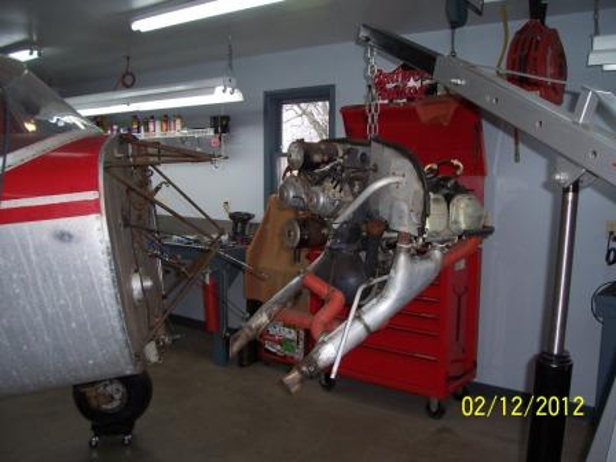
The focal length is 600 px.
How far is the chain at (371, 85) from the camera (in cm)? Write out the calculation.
Endpoints: (370, 43), (373, 138)
Actual size ≈ 37.5 cm
Size in pixels = √((373 - 370)² + (138 - 43)²) = 95 px
Depth = focal length · actual size / size in pixels = 600 · 37.5 / 95 = 236.8 cm
